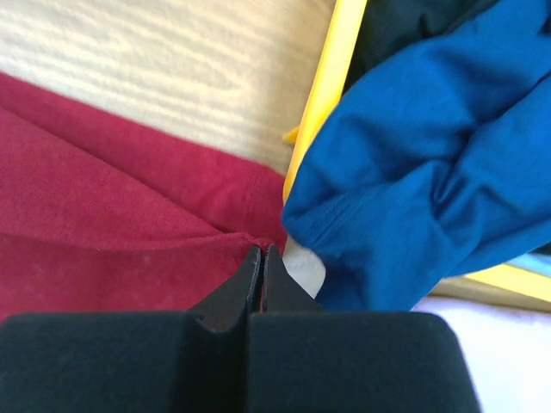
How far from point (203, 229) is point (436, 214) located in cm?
11.4

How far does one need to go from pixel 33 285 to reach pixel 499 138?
0.751 feet

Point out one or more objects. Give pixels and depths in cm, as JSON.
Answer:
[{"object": "teal blue t-shirt", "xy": [430, 147], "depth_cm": 14.5}]

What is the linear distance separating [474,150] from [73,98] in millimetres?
194

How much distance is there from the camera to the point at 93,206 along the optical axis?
0.167m

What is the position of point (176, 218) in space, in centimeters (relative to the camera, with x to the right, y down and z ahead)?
(-5.3, 0.6, 17.7)

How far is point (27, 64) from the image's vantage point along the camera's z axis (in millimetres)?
167

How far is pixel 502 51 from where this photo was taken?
0.460ft

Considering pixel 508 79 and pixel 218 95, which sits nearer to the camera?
pixel 508 79

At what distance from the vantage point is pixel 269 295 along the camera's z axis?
0.297 feet

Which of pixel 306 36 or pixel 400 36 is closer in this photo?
pixel 400 36

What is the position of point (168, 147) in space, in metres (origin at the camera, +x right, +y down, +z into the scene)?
(-0.060, -0.034, 0.186)

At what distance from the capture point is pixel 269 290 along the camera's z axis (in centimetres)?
9.4

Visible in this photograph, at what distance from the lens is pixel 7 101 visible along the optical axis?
0.164 m

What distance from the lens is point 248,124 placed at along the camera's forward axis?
19.9cm

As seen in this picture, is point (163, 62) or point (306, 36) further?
point (306, 36)

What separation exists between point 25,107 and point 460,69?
0.206 metres

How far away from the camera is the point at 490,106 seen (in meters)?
0.145
